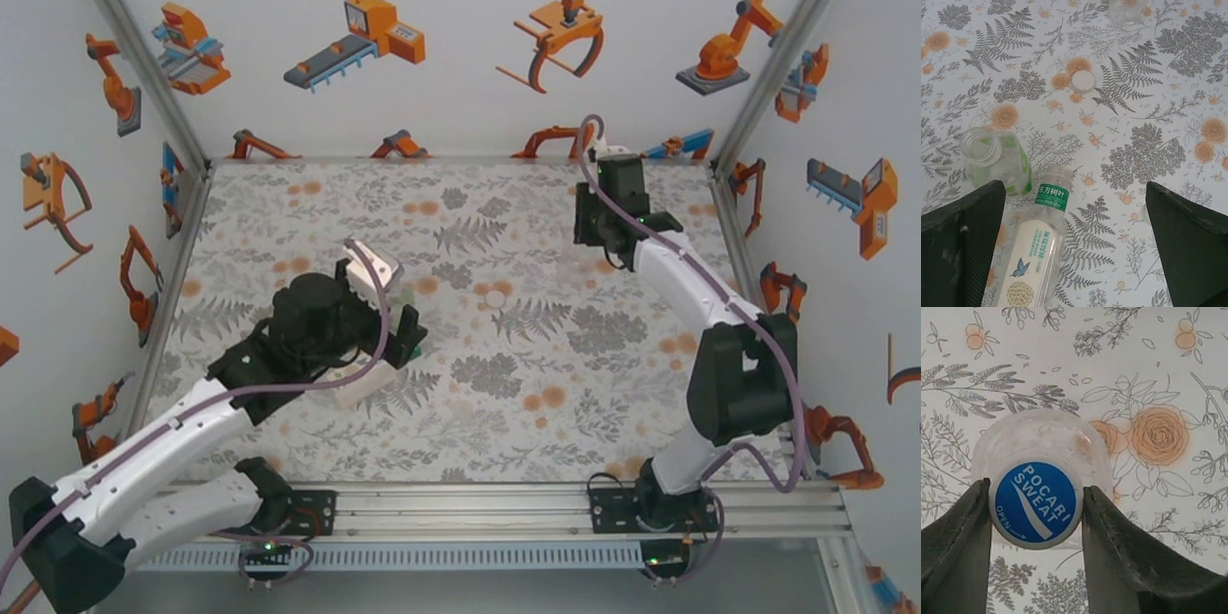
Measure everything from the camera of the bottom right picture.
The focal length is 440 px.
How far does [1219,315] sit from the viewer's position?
0.290m

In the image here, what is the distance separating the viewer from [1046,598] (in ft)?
0.978

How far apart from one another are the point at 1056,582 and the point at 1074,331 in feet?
0.550

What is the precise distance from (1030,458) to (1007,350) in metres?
0.175

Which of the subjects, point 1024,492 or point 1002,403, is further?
point 1002,403

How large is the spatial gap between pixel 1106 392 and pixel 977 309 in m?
0.103

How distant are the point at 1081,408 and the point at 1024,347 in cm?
5.6

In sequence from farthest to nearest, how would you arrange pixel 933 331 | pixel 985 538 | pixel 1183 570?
pixel 933 331, pixel 985 538, pixel 1183 570

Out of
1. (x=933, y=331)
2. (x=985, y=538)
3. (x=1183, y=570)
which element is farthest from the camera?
(x=933, y=331)

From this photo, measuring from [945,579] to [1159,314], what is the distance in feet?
0.845

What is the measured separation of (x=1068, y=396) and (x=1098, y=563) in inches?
7.71

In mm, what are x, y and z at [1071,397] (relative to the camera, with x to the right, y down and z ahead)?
(-3, -42, 290)

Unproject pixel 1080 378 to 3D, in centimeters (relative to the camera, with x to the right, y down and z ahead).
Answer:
(0.3, -5.5, 29.0)

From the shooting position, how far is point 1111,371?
11.43 inches

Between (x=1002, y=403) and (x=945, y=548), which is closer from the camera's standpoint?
(x=945, y=548)

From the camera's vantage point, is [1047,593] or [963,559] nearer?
[963,559]

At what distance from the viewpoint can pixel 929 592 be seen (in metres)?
0.062

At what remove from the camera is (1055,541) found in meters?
0.131

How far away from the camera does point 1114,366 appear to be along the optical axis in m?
0.290

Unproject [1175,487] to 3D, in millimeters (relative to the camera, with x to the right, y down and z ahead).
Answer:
(66, 17, 296)

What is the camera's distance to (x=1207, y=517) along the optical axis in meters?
0.298

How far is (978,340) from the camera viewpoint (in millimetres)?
286

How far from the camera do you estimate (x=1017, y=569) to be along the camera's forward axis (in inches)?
11.66
